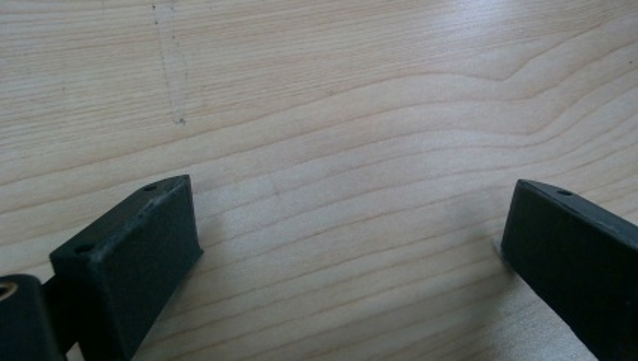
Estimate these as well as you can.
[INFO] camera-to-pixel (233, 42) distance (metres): 0.135
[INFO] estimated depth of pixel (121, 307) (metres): 0.059
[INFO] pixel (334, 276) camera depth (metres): 0.096
